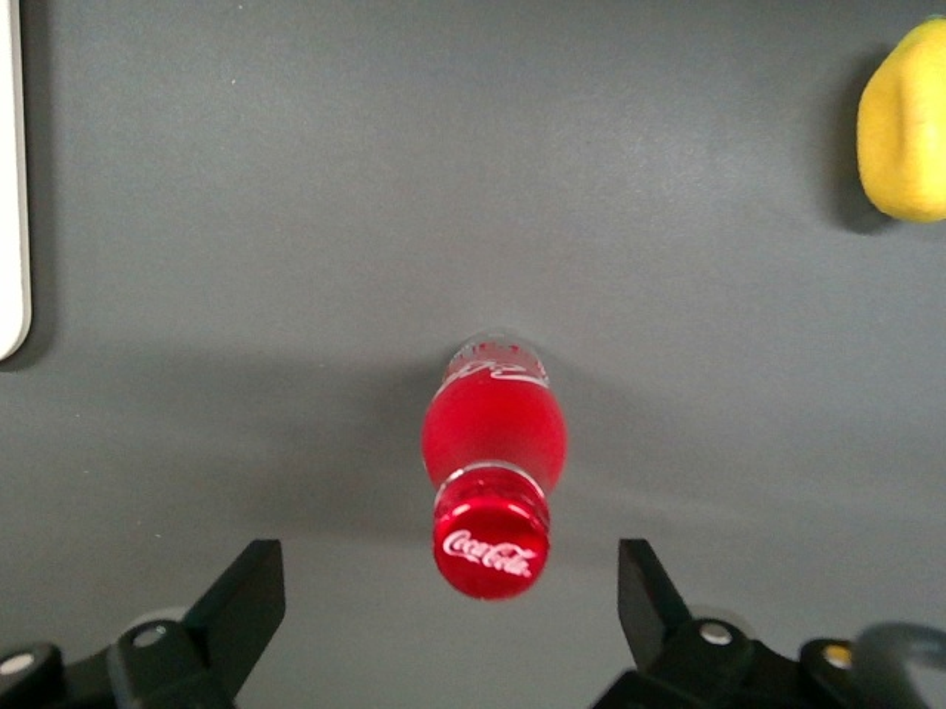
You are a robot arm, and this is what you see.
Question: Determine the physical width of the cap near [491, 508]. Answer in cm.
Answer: 2.5 cm.

